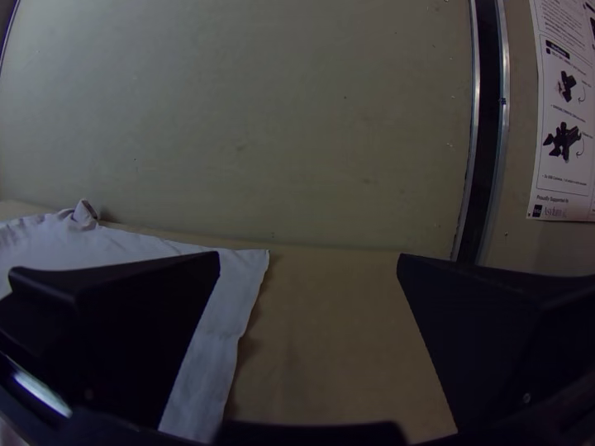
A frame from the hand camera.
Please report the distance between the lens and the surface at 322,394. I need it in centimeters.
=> 22
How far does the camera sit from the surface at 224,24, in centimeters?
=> 47
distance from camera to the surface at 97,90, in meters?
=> 0.51
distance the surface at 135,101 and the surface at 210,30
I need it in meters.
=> 0.23
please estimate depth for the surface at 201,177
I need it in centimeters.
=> 56
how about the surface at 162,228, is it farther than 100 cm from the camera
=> Nope
